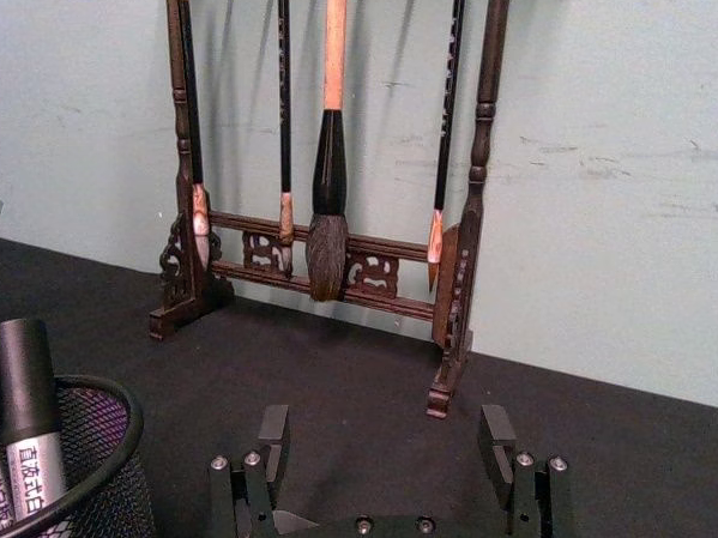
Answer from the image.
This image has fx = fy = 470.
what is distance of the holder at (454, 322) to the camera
324 mm
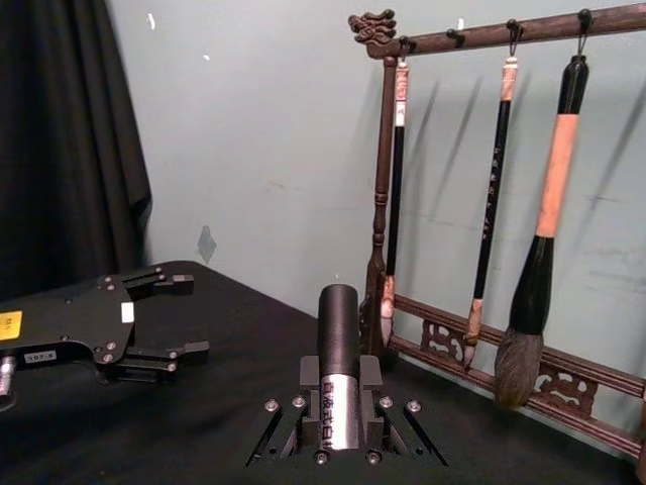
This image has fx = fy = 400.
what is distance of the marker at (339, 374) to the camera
151 mm
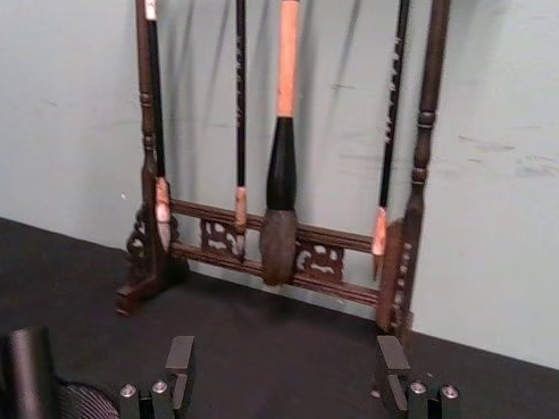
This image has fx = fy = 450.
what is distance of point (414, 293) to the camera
408 mm
